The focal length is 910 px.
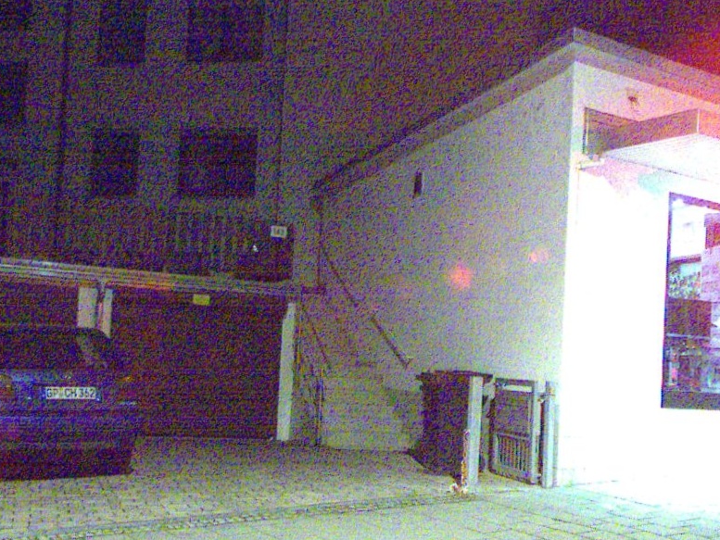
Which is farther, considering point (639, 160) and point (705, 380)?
point (705, 380)

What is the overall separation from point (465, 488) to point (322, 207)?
8976 mm

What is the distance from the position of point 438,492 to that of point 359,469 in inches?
57.0

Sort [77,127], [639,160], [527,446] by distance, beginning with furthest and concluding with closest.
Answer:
[77,127]
[639,160]
[527,446]

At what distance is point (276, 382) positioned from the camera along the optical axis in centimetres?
1372

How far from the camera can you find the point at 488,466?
9874 millimetres

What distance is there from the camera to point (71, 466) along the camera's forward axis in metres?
8.34

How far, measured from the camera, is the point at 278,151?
58.2 ft

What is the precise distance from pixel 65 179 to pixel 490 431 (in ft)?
40.1

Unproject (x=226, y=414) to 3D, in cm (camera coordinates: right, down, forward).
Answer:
(-198, 205, 1327)

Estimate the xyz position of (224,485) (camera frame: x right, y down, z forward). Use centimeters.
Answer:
(-120, 184, 791)

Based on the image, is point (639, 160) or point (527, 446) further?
point (639, 160)

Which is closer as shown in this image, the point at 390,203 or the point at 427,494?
the point at 427,494

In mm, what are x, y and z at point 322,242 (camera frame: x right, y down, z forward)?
(-707, -474, 16344)

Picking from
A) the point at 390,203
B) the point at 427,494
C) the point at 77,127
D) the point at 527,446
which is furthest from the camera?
the point at 77,127

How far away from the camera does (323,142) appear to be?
17.7 m

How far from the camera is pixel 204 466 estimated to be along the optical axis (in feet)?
29.1

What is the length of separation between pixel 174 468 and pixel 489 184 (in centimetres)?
472

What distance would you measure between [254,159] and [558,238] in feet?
33.1

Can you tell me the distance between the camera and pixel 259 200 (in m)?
18.2

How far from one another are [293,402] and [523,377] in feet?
16.9

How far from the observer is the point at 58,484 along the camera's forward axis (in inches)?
298

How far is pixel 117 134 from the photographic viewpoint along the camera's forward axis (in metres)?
21.1
